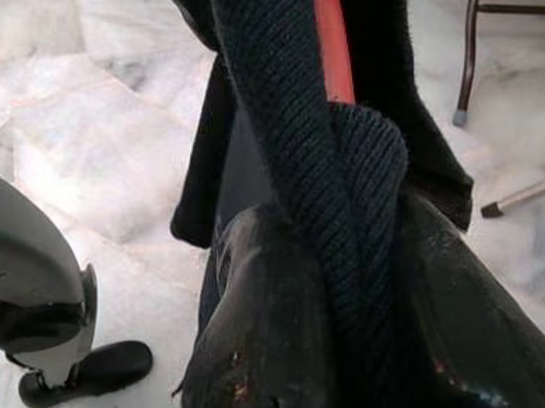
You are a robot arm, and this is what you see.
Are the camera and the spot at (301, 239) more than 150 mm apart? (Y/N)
N
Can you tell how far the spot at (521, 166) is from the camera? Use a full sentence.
The spot at (521, 166) lies at roughly 1110 mm from the camera.
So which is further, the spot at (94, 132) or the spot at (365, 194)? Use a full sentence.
In this photo, of the spot at (94, 132) and the spot at (365, 194), the more distant one is the spot at (94, 132).
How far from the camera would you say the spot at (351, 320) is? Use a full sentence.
The spot at (351, 320) lies at roughly 64 mm from the camera.
